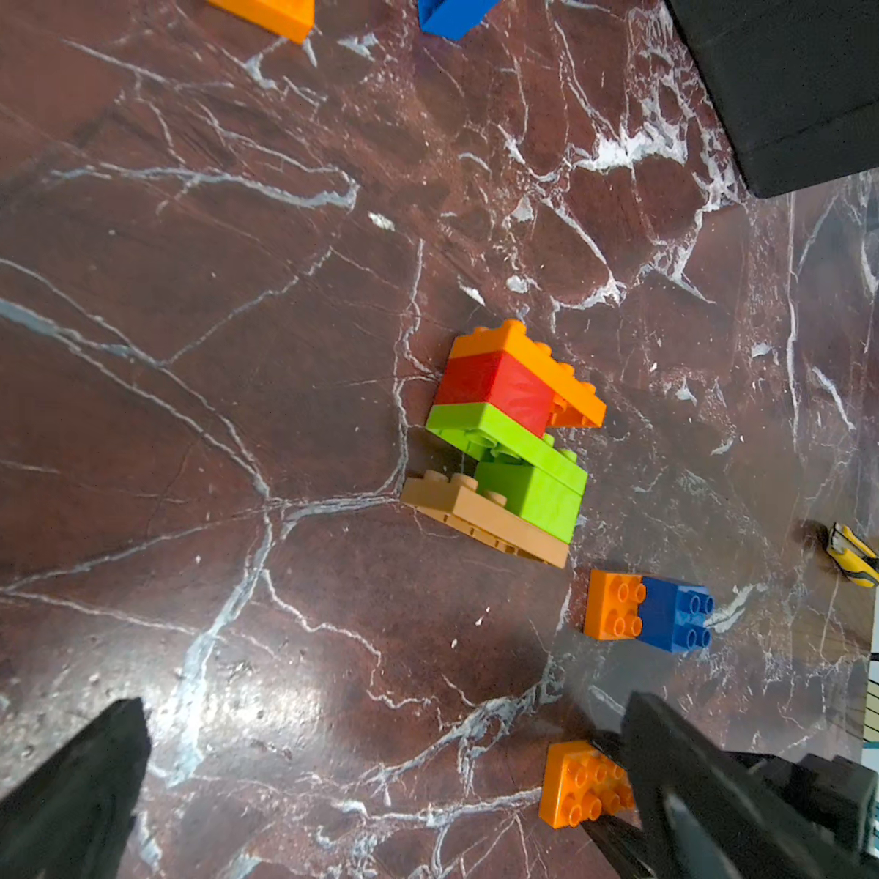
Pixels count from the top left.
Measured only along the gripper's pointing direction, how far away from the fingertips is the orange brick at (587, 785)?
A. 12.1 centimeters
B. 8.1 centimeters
B. 8.1 centimeters
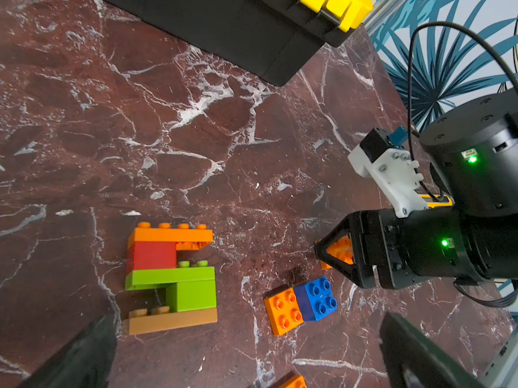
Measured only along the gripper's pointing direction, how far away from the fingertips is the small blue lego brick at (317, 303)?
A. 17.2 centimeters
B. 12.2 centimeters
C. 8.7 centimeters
B. 12.2 centimeters
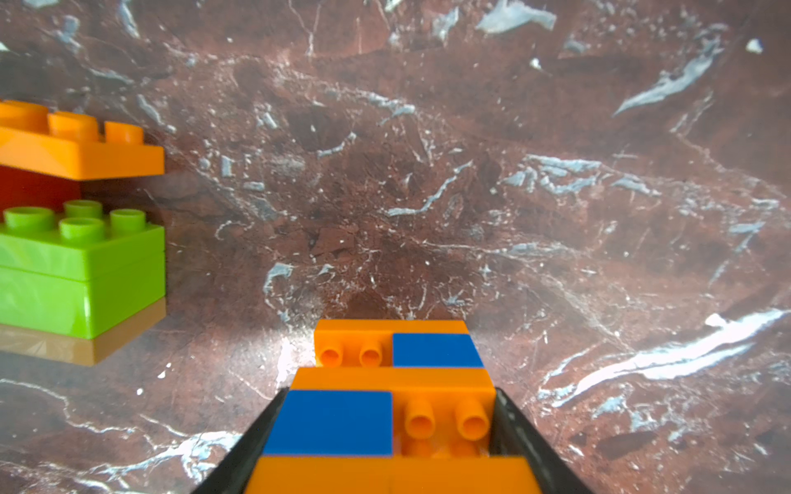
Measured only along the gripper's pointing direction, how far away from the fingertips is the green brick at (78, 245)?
1.1 centimeters.
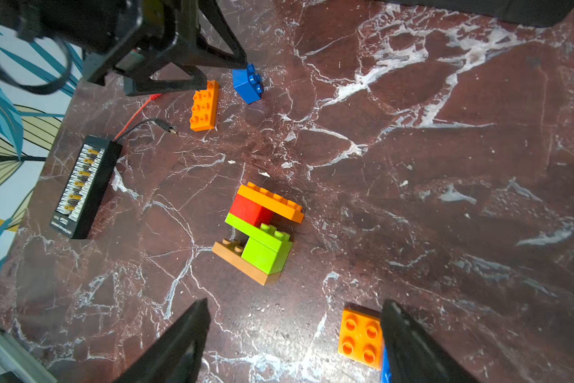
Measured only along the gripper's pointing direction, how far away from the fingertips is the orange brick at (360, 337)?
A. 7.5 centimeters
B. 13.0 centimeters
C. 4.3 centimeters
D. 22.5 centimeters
C. 4.3 centimeters
